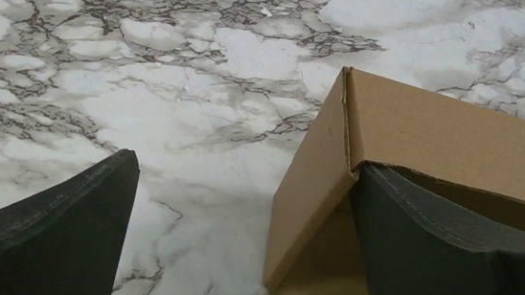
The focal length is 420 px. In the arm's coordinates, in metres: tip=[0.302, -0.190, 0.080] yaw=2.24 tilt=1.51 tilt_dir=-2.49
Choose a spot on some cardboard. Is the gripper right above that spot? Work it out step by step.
Cardboard: pixel (489, 159)
Where the gripper would land: (208, 224)
Gap right in the picture ~ 0.078 m
Gap up in the picture ~ -0.006 m, after correcting for the viewing angle (in raw pixels, the point is above the landing spot)
Picture right, in the arm's axes = (cos(yaw), sin(yaw)) = (cos(2.24), sin(2.24)) = (-0.620, 0.784)
Picture up, in the arm's axes = (-sin(yaw), cos(yaw)) = (-0.784, -0.620)
Move = gap right * picture right + gap up * picture up = 0.078 * (-0.620, 0.784) + (-0.006) * (-0.784, -0.620) = (-0.044, 0.065) m
Goal = tip + move = (0.302, -0.190) + (-0.044, 0.065) = (0.258, -0.125) m
Length of the move = sqrt((-0.044)**2 + 0.065**2) = 0.078 m
Lined up (within 0.02 m)? 0.078 >= 0.02, so no
